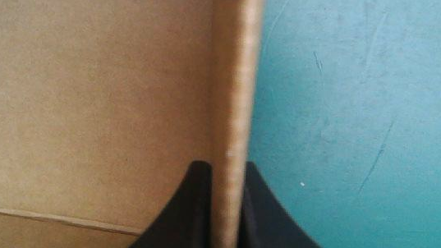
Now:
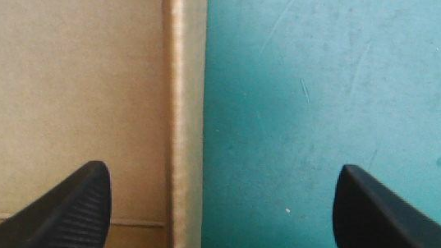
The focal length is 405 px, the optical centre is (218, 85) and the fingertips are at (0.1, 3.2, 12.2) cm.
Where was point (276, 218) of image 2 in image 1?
[290, 192]
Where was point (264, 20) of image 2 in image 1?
out of view
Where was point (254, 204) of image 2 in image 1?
[268, 177]
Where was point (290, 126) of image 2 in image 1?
[303, 99]
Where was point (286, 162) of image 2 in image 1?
[300, 136]
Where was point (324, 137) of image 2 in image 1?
[339, 110]
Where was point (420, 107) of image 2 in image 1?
[438, 77]
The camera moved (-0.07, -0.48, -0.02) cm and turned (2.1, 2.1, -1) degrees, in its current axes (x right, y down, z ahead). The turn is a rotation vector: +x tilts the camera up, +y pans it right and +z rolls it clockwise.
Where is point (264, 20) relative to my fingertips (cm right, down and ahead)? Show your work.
Same point in image 1: out of view, so can't triangulate
Estimated depth ≈ 19.3 cm
Right of the camera = (x - centre x) × depth / focal length = (264 - 218) × 19.3 / 405 = 2.2 cm
Down from the camera = (y - centre y) × depth / focal length = (20 - 85) × 19.3 / 405 = -3.1 cm
From the fingertips = (right, down, depth) - fingertips = (2.2, -3.1, 19.3) - (0.1, 3.2, 12.2) = (2.1, -6.3, 7.1) cm
Would the fingertips close on that exact spot? no
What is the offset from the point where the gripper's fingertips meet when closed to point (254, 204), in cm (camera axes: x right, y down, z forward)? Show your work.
Same point in image 1: (268, 177)
Lens distortion: small, but the parallax is too slight for a reliable depth
Estimated depth ≈ 20.7 cm
Right of the camera = (x - centre x) × depth / focal length = (254 - 218) × 20.7 / 405 = 1.8 cm
Down from the camera = (y - centre y) × depth / focal length = (204 - 85) × 20.7 / 405 = 6.1 cm
From the fingertips = (right, down, depth) - fingertips = (1.8, 6.1, 20.7) - (0.1, 3.2, 12.2) = (1.7, 2.9, 8.5) cm
Would the fingertips close on that exact spot? no
